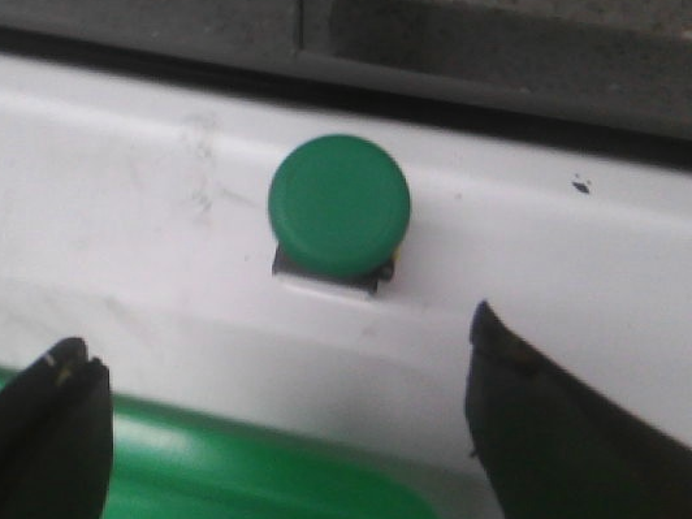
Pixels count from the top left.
The green tray at 193,472 is the target. Which way does the green button have to move in the image to reach it, right or left?
Left
Using the green button as the origin, is the green tray at 193,472 up or down along the image's vertical axis?
Down
